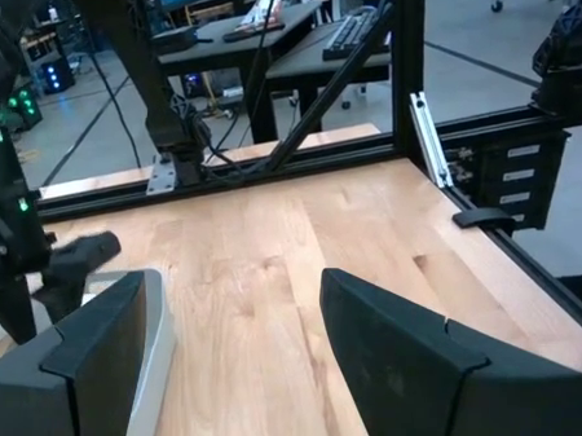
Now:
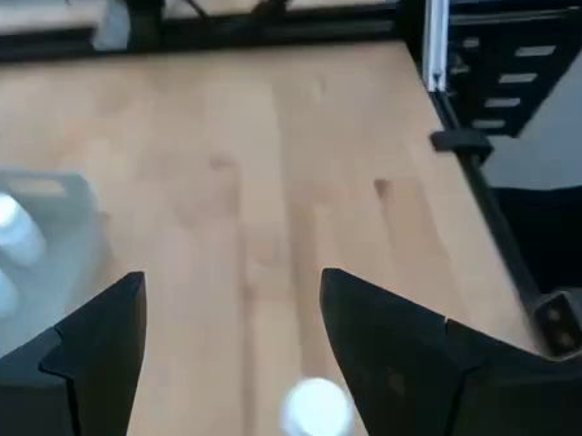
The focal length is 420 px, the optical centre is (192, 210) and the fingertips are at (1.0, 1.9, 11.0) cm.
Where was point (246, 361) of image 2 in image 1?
[328, 422]
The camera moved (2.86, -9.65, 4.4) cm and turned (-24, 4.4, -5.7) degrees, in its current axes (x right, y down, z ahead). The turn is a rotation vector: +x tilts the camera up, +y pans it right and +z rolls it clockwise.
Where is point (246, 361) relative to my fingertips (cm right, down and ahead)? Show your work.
In image 1: (328, 422)
Lens distortion: small
Without the rotation = (328, 422) rotated by (24, -4.4, 5.7) degrees = (269, 238)
Shift in y = 238 - 361 = -123 px
Pixels from centre = 238 - 210 = 28 px
Depth = (focal length * move down - pixels from centre * move ahead) / shift = (420 * (-9.65) - 28 * 4.4) / (-123) = (-4053 - 123.2) / (-123) = -4176.2 / (-123) = 34.0 cm
Right of the camera = (x - centre x) * depth / focal length = (246 - 192) * 34.0 / 420 = 4.4 cm
Down from the camera = (y - centre y) * depth / focal length = (361 - 210) * 34.0 / 420 = 12.2 cm
Offset = (right, down, depth) - fingertips = (4.4, 12.2, 34.0) - (1.0, 1.9, 11.0) = (3.4, 10.3, 23.0) cm
Between the fingers? no
